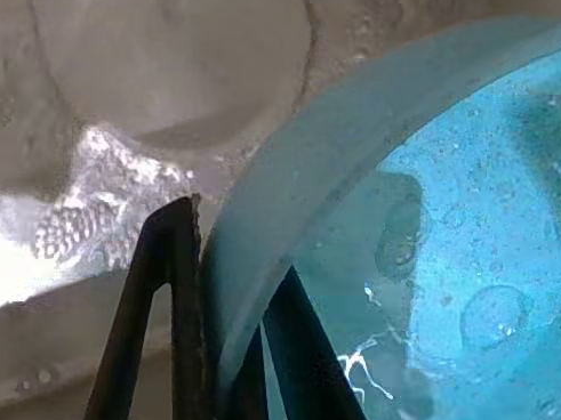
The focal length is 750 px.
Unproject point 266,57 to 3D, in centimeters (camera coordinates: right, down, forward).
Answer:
(-1.0, -9.0, 45.3)

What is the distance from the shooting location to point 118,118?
419 mm

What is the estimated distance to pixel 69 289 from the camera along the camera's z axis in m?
0.41

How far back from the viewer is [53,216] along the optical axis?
0.40 metres

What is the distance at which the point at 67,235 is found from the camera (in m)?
0.41

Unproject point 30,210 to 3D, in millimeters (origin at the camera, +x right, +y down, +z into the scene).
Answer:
(-139, 0, 398)

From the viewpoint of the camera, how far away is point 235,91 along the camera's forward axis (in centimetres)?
44.6

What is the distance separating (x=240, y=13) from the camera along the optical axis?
44.7 cm

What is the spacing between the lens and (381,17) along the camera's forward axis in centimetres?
47.9

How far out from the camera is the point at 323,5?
46.6 cm

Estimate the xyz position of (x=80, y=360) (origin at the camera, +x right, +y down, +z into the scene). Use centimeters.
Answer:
(-11.3, 8.5, 40.6)

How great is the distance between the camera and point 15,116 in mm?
396
